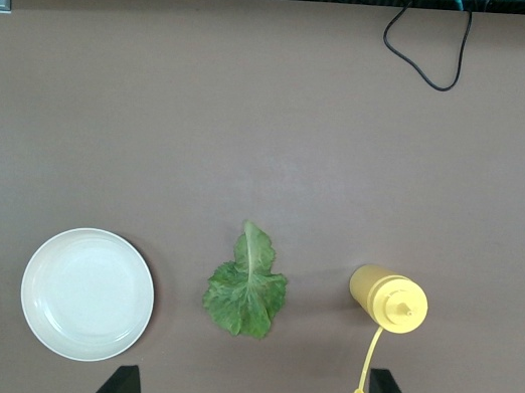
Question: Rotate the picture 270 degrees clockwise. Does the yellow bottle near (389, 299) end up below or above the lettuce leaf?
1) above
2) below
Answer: 1) above

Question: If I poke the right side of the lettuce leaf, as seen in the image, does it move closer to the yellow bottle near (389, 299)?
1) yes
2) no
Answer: 2) no

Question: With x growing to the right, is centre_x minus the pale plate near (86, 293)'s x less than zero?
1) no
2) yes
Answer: 1) no

